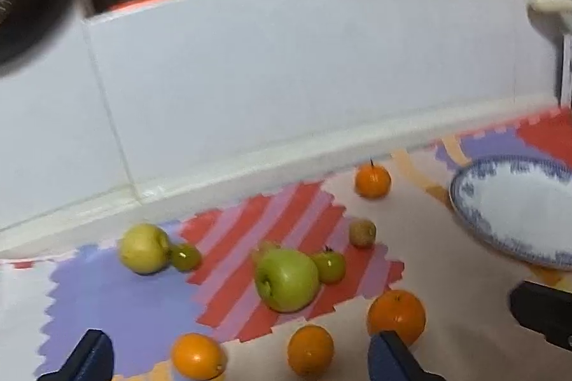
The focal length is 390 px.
the large green apple seen at x=285, y=274 physical width: 1.9 in
distant one of the large green apple seen at x=285, y=274, the blue-rimmed white plate seen at x=529, y=208: the blue-rimmed white plate
